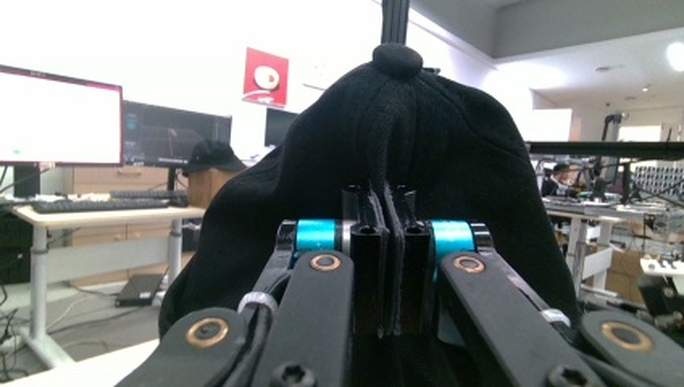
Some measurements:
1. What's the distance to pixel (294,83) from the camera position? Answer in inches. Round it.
~141 inches.
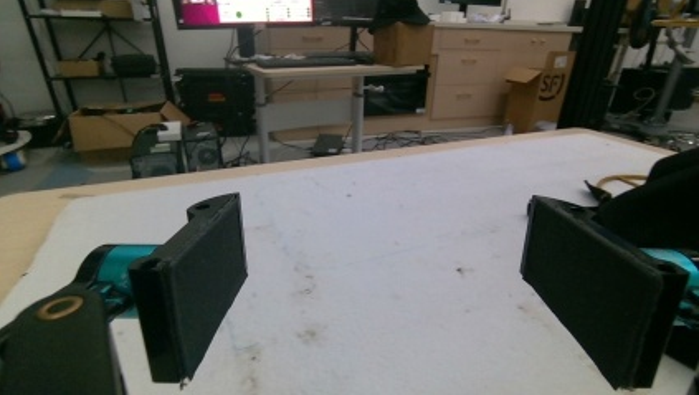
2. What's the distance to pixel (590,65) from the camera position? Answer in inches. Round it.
~49 inches.
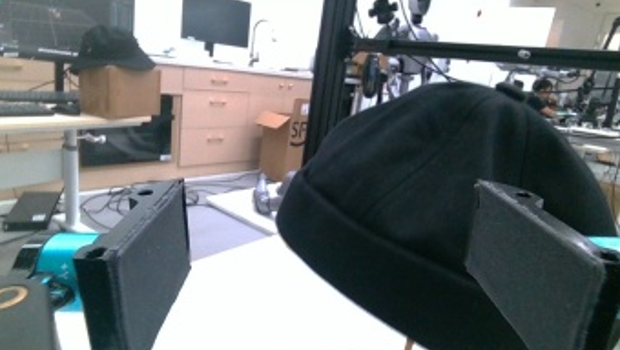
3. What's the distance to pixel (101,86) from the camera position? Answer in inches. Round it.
~53 inches.
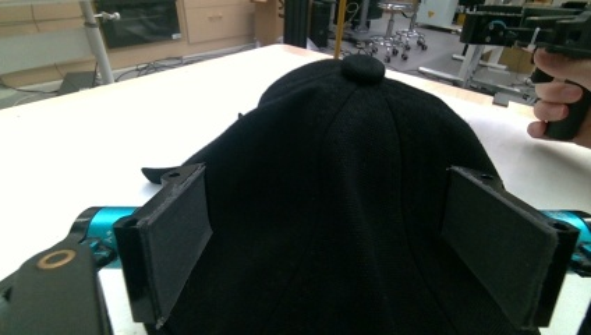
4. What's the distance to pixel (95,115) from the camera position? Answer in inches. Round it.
~13 inches.
